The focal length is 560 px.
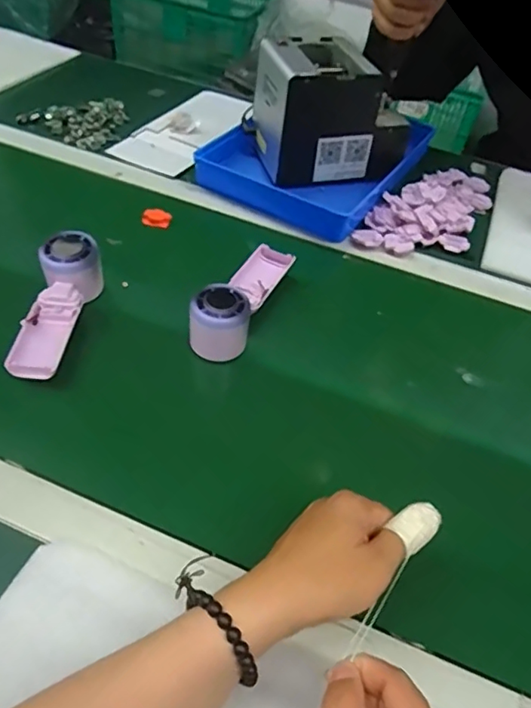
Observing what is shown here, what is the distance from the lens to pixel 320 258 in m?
0.642

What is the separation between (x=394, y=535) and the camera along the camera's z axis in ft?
1.179

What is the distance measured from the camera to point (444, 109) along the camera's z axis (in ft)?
6.820

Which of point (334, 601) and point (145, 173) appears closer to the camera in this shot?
point (334, 601)

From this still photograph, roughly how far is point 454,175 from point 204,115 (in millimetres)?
384

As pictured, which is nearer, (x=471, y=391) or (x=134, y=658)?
(x=134, y=658)

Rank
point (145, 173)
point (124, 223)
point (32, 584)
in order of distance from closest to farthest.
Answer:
point (32, 584) → point (124, 223) → point (145, 173)

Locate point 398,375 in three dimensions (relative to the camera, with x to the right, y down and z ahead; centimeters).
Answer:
(13.3, 2.1, 56.4)

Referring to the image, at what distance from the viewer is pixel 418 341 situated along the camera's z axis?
58.4 centimetres

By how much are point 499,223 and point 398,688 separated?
24.41 inches

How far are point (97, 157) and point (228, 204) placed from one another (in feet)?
0.660

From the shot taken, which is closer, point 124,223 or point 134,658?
point 134,658

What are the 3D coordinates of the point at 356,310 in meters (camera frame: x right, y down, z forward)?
(0.097, -0.046, 0.604)

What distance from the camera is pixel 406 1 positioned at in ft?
2.173

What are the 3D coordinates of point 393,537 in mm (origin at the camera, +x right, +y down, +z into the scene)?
(81, 116, 358)

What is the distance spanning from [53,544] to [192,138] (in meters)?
0.630

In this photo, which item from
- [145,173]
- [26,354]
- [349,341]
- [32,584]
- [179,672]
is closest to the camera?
[179,672]

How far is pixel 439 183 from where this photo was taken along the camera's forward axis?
0.786m

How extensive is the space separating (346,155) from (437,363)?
33.2cm

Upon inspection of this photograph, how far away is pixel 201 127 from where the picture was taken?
839 millimetres

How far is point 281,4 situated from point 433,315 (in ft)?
7.508

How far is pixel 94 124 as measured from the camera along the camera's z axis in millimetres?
830

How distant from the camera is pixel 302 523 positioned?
0.365 meters
